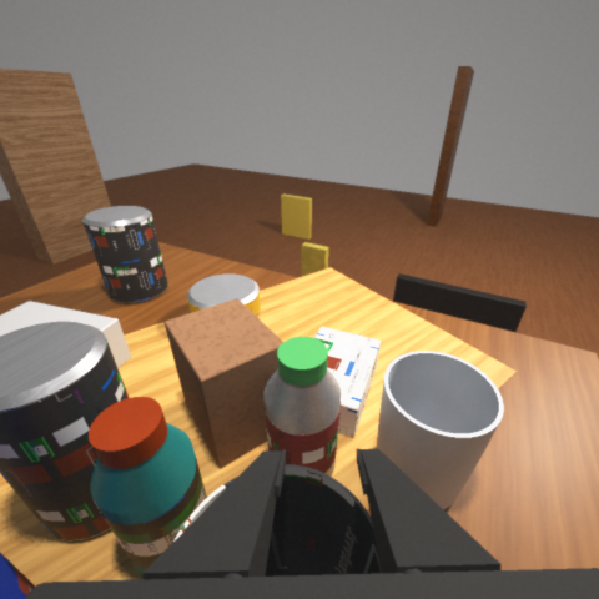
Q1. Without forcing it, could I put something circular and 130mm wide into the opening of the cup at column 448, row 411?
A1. no

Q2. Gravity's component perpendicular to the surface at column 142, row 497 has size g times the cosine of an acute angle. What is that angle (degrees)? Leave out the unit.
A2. 63

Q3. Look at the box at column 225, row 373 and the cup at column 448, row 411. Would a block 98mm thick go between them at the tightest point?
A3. no

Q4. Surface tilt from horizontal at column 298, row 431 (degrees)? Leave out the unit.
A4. 90

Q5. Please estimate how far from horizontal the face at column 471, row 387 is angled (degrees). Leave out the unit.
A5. 88

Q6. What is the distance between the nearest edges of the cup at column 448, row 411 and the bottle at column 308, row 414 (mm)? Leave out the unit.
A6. 27

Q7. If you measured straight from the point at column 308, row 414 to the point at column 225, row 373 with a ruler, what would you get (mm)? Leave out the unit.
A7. 58

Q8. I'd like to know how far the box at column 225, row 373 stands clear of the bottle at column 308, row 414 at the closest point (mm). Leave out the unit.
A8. 5

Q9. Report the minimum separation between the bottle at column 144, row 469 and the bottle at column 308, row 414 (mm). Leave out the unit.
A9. 45

